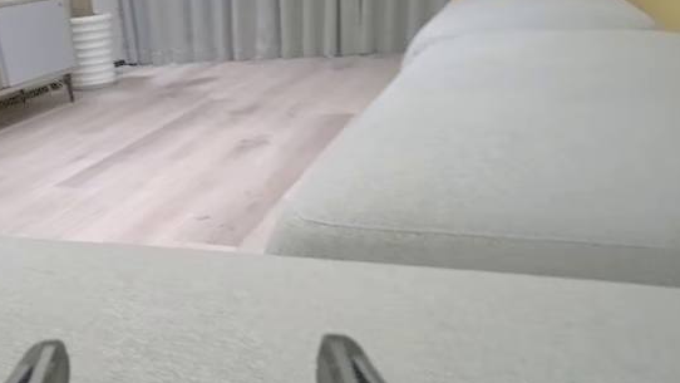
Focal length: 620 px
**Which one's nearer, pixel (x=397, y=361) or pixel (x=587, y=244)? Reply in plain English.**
Looking at pixel (x=397, y=361) and pixel (x=587, y=244), the camera sits closer to pixel (x=397, y=361).

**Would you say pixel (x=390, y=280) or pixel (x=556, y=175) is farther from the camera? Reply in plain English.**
Of the pair pixel (x=390, y=280) and pixel (x=556, y=175), the one farther out is pixel (x=556, y=175).

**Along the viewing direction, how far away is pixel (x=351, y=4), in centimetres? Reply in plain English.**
Pixel (x=351, y=4) lies at roughly 371.2 cm from the camera.

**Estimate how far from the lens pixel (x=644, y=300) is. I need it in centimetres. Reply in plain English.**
The depth of pixel (x=644, y=300) is 37.1 cm.

